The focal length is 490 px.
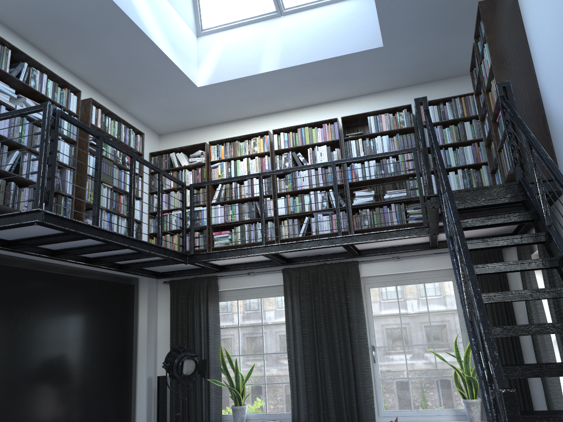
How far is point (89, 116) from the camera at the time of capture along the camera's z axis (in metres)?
5.15

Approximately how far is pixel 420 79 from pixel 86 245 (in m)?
4.30

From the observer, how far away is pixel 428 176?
377 cm

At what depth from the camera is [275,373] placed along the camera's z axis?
5889 millimetres

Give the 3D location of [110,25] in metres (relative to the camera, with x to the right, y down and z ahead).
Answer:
(-1.64, -1.60, 4.67)

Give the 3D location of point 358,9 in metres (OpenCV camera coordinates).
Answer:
(0.87, -2.07, 5.52)

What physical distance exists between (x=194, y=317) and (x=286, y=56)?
134 inches

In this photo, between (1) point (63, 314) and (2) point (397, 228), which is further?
(2) point (397, 228)

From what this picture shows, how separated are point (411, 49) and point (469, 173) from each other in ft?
4.99

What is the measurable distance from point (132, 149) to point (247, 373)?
121 inches

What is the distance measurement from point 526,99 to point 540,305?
6.68ft

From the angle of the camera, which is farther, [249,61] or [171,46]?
[249,61]

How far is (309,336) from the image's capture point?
18.6 ft

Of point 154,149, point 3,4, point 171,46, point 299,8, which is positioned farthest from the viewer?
point 154,149

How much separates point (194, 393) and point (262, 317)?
1192 millimetres

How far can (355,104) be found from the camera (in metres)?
6.36

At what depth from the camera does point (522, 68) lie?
3.83 m

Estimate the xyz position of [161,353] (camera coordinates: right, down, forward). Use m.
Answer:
(-1.54, 2.08, 6.24)

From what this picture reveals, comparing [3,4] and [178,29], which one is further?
[178,29]

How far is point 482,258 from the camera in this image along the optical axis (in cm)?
533

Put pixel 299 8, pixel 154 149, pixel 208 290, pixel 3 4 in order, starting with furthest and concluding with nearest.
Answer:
pixel 154 149
pixel 208 290
pixel 299 8
pixel 3 4

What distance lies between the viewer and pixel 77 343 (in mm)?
5062

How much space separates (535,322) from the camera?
4.59 metres
